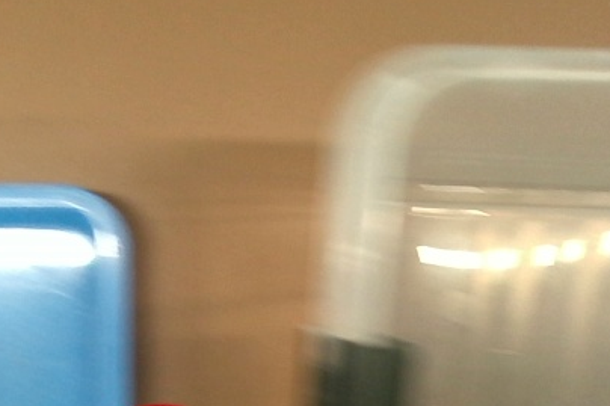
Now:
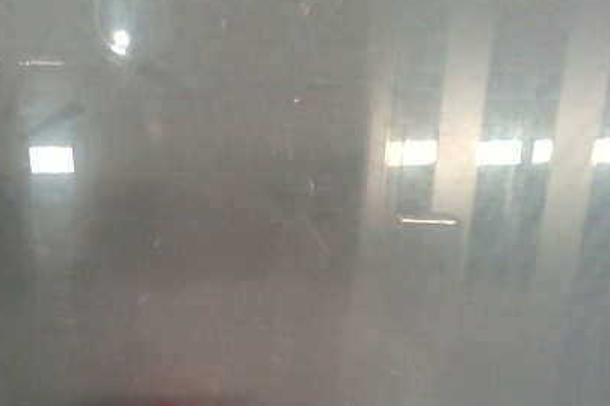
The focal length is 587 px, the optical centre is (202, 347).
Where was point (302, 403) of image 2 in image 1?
out of view
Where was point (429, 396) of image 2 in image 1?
out of view
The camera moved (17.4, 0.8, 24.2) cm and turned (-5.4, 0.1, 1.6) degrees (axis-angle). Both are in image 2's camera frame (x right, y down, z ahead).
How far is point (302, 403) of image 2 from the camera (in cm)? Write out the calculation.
Same point in image 1: out of view, so can't triangulate
Depth by eye ≈ 15.0 cm
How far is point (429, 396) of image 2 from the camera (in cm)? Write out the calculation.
Same point in image 1: out of view, so can't triangulate
Depth by eye ≈ 14.9 cm
